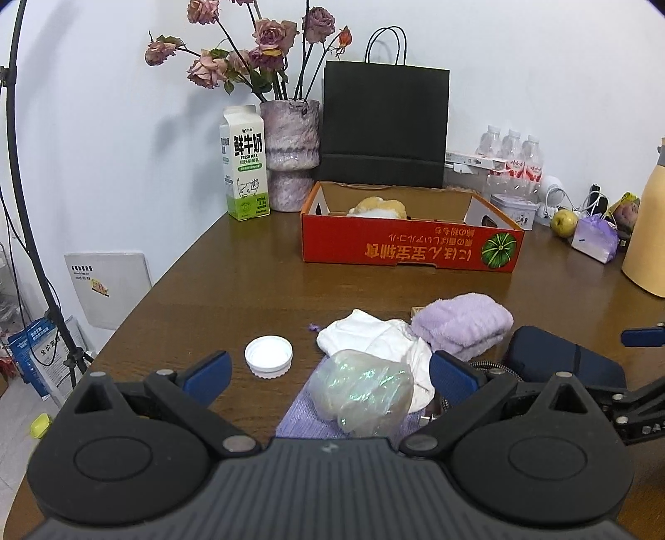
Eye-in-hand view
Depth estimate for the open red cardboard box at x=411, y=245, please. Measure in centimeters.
41.4 centimeters or so.

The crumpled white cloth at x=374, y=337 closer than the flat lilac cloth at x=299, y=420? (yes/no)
no

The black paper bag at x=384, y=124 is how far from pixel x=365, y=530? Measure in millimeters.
I'd say 634 millimeters.

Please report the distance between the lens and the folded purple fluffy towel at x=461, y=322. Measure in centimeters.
Around 24.0 centimeters.

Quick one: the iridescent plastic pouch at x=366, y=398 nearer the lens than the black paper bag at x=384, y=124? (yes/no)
yes

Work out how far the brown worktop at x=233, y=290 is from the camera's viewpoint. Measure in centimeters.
Somewhere near 37.6 centimeters.

